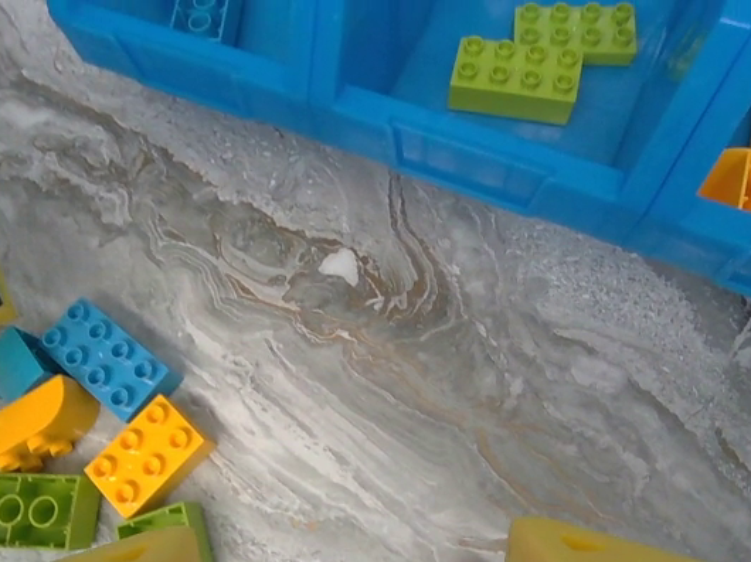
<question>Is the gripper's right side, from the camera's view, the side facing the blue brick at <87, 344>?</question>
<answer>no</answer>
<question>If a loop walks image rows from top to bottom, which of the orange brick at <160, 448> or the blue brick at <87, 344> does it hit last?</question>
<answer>the orange brick</answer>
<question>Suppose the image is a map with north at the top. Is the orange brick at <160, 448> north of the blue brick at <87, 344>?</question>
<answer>no</answer>
